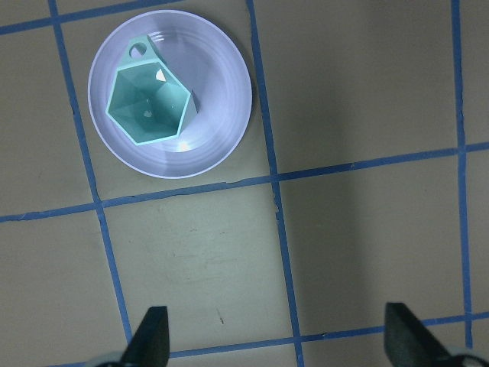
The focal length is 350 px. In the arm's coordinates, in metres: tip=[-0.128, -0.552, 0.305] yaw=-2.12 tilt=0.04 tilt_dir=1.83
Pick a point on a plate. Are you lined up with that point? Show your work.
Plate: pixel (197, 51)
Going straight down, the gripper lands at: (264, 194)
Error right in the image ≈ -0.079 m
Error up in the image ≈ 0.181 m
Image right, in the arm's axes = (cos(yaw), sin(yaw)) = (cos(-2.12), sin(-2.12)) = (-0.522, -0.853)
Image up, in the arm's axes = (-sin(yaw), cos(yaw)) = (0.853, -0.522)
Move = error right · image right + error up · image up = -0.079 · (-0.522, -0.853) + 0.181 · (0.853, -0.522) = (0.196, -0.027) m
Target = tip + move = (-0.128, -0.552) + (0.196, -0.027) = (0.068, -0.579) m
Length of the move = √(0.196² + (-0.027)²) = 0.198 m
Lined up (within 0.02 m)? 0.198 ≥ 0.02, so no
